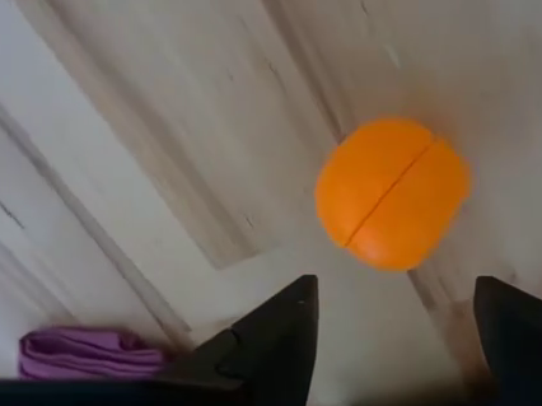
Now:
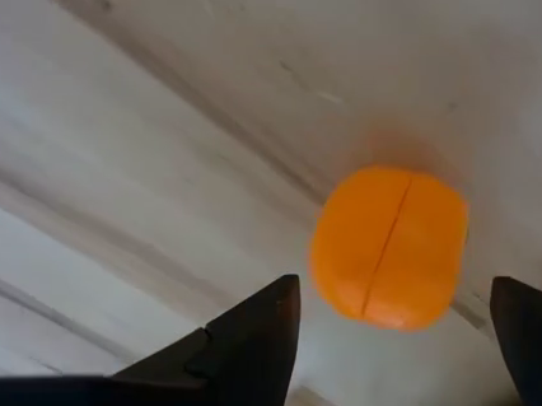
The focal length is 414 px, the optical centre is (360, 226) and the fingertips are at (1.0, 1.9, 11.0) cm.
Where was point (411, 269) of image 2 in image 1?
[411, 210]
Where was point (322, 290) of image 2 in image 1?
[320, 211]
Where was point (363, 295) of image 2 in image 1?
[356, 223]
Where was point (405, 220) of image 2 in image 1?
[416, 170]
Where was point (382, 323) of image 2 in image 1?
[363, 253]
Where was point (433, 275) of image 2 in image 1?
[426, 223]
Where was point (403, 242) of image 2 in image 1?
[413, 186]
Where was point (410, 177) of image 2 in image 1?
[431, 138]
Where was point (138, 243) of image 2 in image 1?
[158, 120]
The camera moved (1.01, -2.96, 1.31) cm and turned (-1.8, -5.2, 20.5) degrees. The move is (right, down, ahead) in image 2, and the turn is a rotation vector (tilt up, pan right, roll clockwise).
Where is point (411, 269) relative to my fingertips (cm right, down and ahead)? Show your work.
In image 1: (411, 210)
Lens distortion: small
With the camera's turn undone = (411, 210) rotated by (1.8, 5.2, -20.5) degrees = (438, 173)
Disparity in y = 173 − 269 = -96 px
Pixels from centre = 173 − 226 = -53 px
Depth = (focal length × move down − pixels from centre × move ahead) / disparity = (414 × (-2.96) − (-53) × 1.31) / (-96) = (-1225.44 − (-69.43)) / (-96) = -1156.01 / (-96) = 12.0 cm
Right of the camera = (x − centre x) × depth / focal length = (411 − 360) × 12.0 / 414 = 1.5 cm
Down from the camera = (y − centre y) × depth / focal length = (269 − 226) × 12.0 / 414 = 1.2 cm
Offset = (right, down, depth) − fingertips = (1.5, 1.2, 12.0) − (1.0, 1.9, 11.0) = (0.5, -0.7, 1.0) cm
Would closing now pinch that exact spot? maybe
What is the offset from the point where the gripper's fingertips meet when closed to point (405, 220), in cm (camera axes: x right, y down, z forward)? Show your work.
In image 1: (416, 170)
Lens distortion: small
With the camera's turn undone = (416, 170) rotated by (1.8, 5.2, -20.5) degrees = (428, 133)
Disparity in y = 133 − 220 = -87 px
Pixels from centre = 133 − 226 = -93 px
Depth = (focal length × move down − pixels from centre × move ahead) / disparity = (414 × (-2.96) − (-93) × 1.31) / (-87) = (-1225.44 − (-121.83)) / (-87) = -1103.61 / (-87) = 12.7 cm
Right of the camera = (x − centre x) × depth / focal length = (405 − 360) × 12.7 / 414 = 1.4 cm
Down from the camera = (y − centre y) × depth / focal length = (220 − 226) × 12.7 / 414 = -0.2 cm
Offset = (right, down, depth) − fingertips = (1.4, -0.2, 12.7) − (1.0, 1.9, 11.0) = (0.4, -2.1, 1.7) cm
Would closing now pinch that exact spot? no
